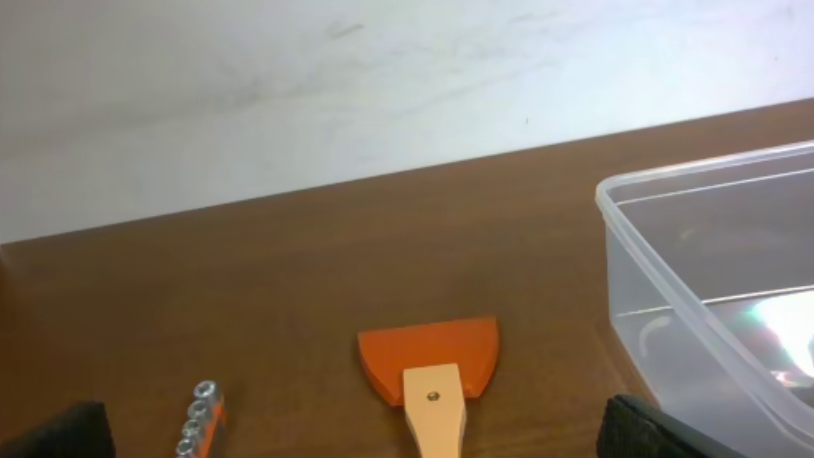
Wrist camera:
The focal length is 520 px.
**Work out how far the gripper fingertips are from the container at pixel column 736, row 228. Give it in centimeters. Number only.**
31.0

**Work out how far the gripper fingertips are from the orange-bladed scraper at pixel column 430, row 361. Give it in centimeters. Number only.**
24.3

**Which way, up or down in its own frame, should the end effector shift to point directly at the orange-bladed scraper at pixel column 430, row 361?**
down

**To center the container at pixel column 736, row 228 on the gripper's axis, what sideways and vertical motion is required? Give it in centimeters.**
right: 22.5, down: 5.4

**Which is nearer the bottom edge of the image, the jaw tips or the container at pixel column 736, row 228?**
the jaw tips

